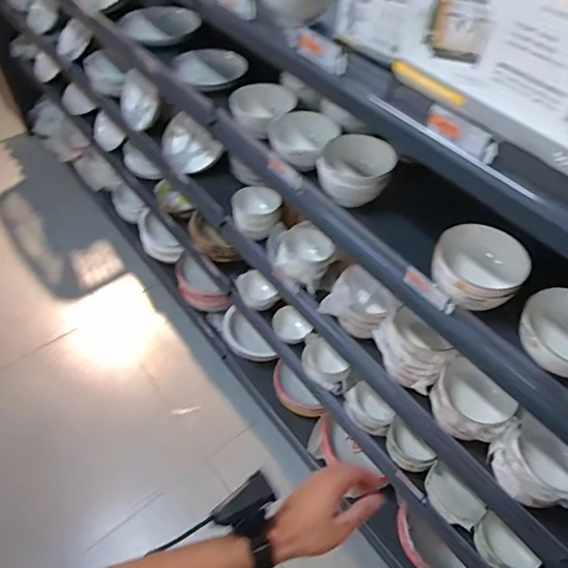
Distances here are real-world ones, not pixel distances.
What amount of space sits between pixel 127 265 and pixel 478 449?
70.13 inches

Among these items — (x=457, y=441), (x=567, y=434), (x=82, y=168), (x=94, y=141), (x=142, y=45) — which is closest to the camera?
(x=567, y=434)

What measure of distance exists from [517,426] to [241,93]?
2.635ft

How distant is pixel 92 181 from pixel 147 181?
57.5 cm

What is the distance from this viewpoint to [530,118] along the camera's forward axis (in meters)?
0.465

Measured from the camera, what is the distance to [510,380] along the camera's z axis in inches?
27.33

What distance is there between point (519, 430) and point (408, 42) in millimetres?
609

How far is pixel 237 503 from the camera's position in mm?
520

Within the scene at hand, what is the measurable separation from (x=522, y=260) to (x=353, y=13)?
1.409 feet

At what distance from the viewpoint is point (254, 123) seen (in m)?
0.922

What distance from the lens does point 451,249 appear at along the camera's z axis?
71.0 centimetres

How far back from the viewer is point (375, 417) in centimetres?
113.2

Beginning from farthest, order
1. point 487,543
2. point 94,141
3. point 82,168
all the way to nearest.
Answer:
1. point 82,168
2. point 94,141
3. point 487,543

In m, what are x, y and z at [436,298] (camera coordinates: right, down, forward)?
(0.226, 0.022, 0.690)

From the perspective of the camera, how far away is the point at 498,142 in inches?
19.79

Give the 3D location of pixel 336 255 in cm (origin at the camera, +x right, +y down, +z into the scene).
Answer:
(11.6, -6.4, 103.6)

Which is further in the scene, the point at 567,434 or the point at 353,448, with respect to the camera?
the point at 353,448

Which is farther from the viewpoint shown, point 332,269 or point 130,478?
point 130,478

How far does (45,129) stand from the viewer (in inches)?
98.73

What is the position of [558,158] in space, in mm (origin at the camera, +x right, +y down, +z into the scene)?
(266, -121, 450)

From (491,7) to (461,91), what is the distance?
0.082 metres

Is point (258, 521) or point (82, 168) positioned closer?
point (258, 521)

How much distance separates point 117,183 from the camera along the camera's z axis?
6.877 feet
